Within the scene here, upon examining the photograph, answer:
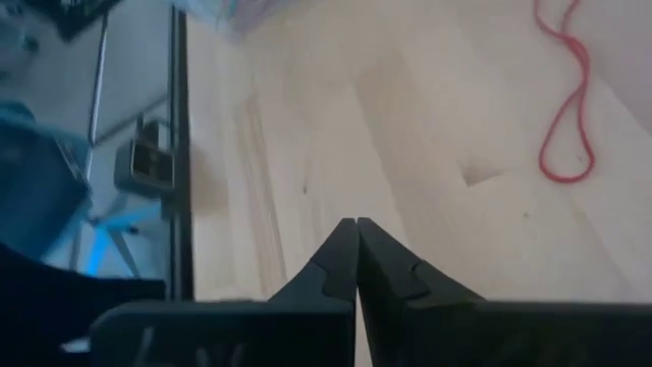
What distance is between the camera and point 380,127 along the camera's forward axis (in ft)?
0.826

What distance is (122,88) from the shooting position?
83.92 inches

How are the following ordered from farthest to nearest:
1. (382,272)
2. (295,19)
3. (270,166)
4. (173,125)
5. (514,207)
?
(173,125)
(295,19)
(270,166)
(514,207)
(382,272)

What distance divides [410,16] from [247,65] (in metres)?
0.173

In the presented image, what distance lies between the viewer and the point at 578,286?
16.6cm

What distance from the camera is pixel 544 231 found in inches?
7.14

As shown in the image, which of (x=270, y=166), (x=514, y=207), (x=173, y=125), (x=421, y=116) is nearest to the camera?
(x=514, y=207)

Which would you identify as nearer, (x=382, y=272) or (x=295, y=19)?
(x=382, y=272)

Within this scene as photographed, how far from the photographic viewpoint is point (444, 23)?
0.852ft

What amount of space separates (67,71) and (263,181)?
330.9 cm

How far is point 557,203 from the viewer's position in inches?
7.21

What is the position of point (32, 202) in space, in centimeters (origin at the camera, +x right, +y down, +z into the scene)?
(-103.2, 6.8, 116.3)

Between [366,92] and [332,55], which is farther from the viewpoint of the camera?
[332,55]

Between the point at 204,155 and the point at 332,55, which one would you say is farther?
the point at 204,155

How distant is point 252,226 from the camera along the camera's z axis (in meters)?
0.274

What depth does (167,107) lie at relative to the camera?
1.278 ft

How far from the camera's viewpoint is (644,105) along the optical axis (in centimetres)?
18.1

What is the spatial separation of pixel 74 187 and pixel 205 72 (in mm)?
1081

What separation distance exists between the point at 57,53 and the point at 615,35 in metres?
3.950

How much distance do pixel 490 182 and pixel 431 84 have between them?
8.8cm

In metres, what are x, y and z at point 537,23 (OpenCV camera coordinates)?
(0.148, -0.110, 0.225)

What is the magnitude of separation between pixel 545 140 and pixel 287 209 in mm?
181

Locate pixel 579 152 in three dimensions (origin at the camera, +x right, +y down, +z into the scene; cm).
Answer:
(14.7, -1.8, 18.7)
